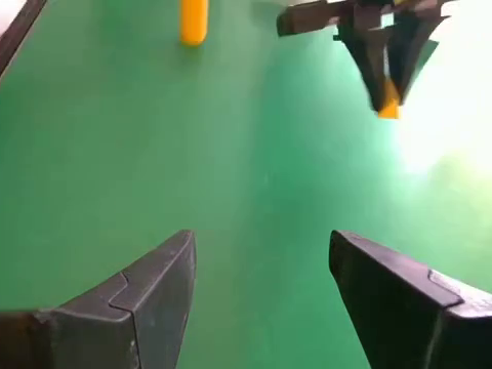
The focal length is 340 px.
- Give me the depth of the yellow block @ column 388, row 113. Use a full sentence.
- The camera depth at the yellow block @ column 388, row 113 is 12.2 in.
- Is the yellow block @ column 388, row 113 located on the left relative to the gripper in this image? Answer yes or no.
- no
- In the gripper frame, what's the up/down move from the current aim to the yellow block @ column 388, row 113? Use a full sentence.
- In end-effector coordinates, the vertical delta from the gripper's pointing axis to the yellow block @ column 388, row 113 is 0.4 in up.
